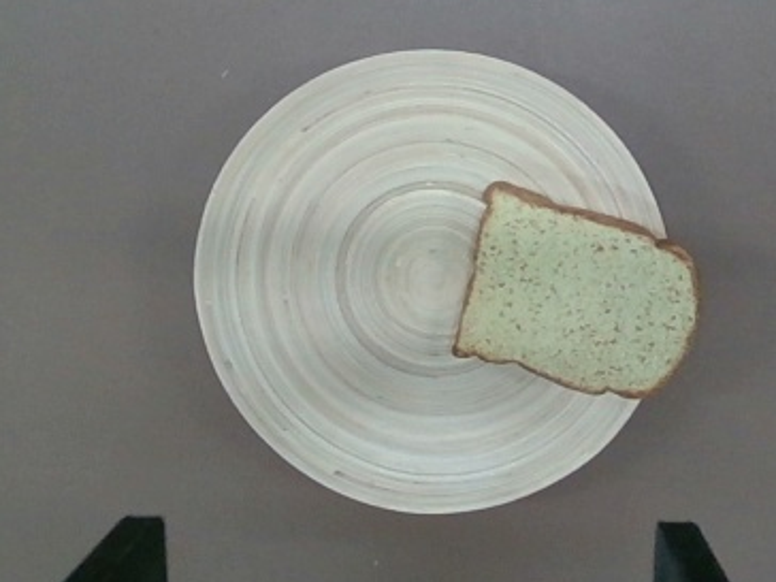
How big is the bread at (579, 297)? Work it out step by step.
Actual size: about 13.9 cm
Opposite edges: (473, 267), (692, 329)
Size in the image = sqrt((692 - 473)^2 + (329 - 267)^2) = 228 px
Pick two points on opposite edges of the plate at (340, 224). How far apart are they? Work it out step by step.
Actual size: about 30.0 cm
Opposite edges: (387, 506), (458, 53)
Size in the image = sqrt((458 - 387)^2 + (506 - 53)^2) = 459 px
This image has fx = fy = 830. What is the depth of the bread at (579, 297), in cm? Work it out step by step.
Distance = focal length * actual size / size in the image = 830 * 13.9 / 228 = 50.6 cm
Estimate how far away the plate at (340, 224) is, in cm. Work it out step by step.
Distance = focal length * actual size / size in the image = 830 * 30.0 / 459 = 54.2 cm
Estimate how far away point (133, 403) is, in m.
0.577
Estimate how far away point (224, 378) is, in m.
0.534
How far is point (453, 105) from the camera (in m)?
0.509
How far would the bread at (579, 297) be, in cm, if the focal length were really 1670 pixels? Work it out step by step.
Distance = focal length * actual size / size in the image = 1670 * 13.9 / 228 = 101.8 cm
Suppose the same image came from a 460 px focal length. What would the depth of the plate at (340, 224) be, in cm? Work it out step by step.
Distance = focal length * actual size / size in the image = 460 * 30.0 / 459 = 30.1 cm
